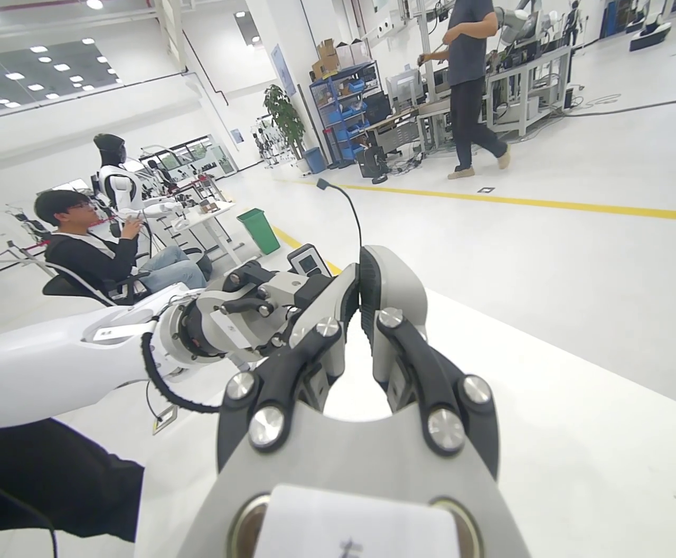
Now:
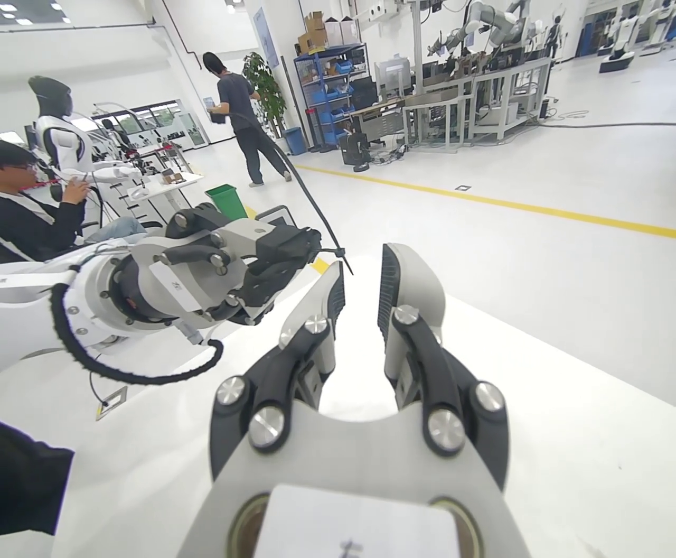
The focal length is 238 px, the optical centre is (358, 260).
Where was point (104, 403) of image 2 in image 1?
[159, 419]
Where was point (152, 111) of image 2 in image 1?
[188, 147]
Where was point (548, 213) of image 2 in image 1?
[583, 209]
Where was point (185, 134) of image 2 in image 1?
[216, 164]
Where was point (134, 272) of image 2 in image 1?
[197, 317]
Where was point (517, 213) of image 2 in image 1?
[547, 212]
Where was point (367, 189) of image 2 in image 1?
[386, 200]
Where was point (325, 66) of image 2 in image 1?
[339, 87]
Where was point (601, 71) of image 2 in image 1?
[631, 49]
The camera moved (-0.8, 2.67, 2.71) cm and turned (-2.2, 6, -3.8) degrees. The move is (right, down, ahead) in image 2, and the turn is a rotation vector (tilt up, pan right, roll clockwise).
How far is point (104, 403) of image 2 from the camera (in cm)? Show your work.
Match in image 1: (159, 419)
Lens distortion: small
Corrected for the turn = (159, 419) rotated by (2.2, -6, 3.8) degrees = (107, 406)
Parallax in x = 107 - 104 = 3 px, too small to triangulate
Estimated depth: about 113.2 cm
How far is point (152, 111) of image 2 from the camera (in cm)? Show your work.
Match in image 1: (188, 147)
Lens distortion: small
Corrected for the turn = (188, 147) rotated by (2.2, -6, 3.8) degrees = (152, 112)
Parallax in y = 112 - 111 = 1 px, too small to triangulate
Estimated depth: about 507.0 cm
